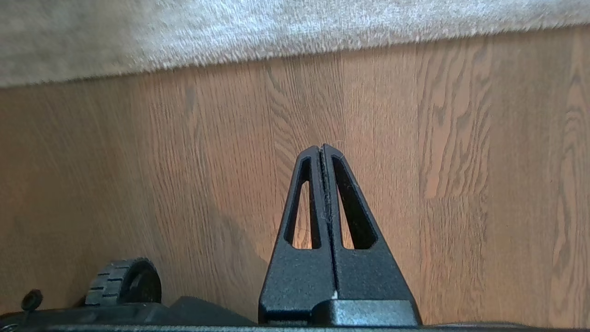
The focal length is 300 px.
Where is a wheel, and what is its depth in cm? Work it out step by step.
Location: (126, 284)
Edge pixels: (91, 283), (159, 279)
Size in the image = sqrt((159 - 91)^2 + (283 - 279)^2) = 68 px
True size: about 11.1 cm
Distance = focal length * true size / size in the image = 300 * 11.1 / 68 = 49.0 cm
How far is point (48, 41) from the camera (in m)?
0.492
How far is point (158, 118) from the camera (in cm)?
52.6
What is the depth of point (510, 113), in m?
0.507
